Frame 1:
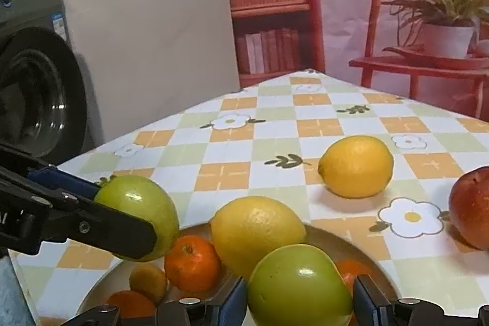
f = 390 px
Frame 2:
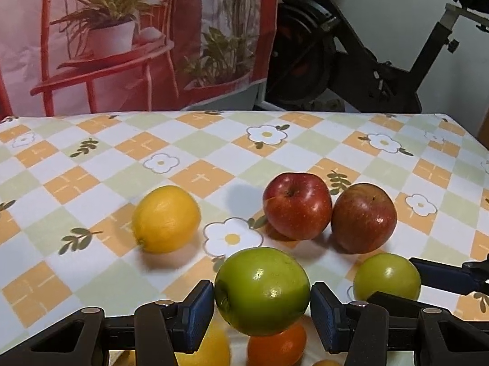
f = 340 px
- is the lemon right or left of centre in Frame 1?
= right
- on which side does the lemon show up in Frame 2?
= left
